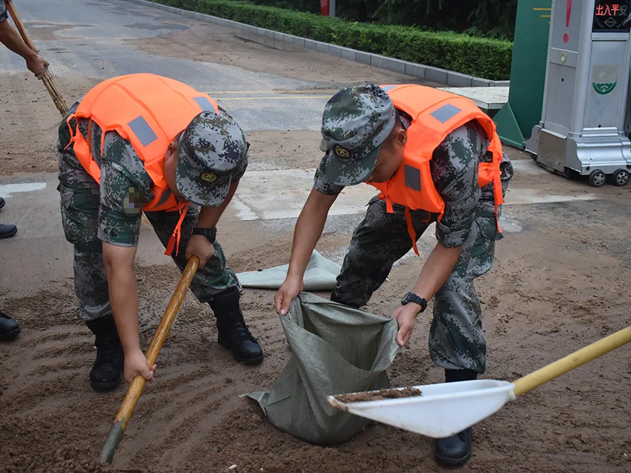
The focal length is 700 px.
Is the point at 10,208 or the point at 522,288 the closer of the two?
the point at 522,288

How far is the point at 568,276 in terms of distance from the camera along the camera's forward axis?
395 centimetres

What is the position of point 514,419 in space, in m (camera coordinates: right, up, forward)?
(0.78, -0.71, 2.72)

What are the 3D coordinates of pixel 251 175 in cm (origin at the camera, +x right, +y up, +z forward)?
(-52, 49, 562)

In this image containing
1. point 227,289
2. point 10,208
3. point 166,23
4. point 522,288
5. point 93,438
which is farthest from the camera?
point 166,23

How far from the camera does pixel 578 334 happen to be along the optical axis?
3.34m

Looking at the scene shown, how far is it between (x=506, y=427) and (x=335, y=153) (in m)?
1.34

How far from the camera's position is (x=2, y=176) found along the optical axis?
5.35 meters

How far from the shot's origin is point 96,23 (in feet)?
55.1

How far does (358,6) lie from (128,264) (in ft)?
47.9

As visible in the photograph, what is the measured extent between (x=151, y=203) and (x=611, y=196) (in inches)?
166

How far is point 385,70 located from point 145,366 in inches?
397

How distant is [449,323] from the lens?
8.16 feet

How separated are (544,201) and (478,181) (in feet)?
10.1

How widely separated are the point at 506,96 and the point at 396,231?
5713mm

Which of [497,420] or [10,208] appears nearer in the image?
[497,420]

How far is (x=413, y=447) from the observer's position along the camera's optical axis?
254 cm

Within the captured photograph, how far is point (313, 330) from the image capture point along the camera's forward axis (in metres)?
2.63

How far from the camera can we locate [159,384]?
115 inches

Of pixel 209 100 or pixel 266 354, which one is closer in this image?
pixel 209 100

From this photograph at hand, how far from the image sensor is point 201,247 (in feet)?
8.87

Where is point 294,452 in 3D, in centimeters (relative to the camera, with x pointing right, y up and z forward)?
(-7, -76, 245)

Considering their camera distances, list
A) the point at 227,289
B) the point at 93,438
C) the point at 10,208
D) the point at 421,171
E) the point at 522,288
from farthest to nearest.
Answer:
the point at 10,208
the point at 522,288
the point at 227,289
the point at 93,438
the point at 421,171
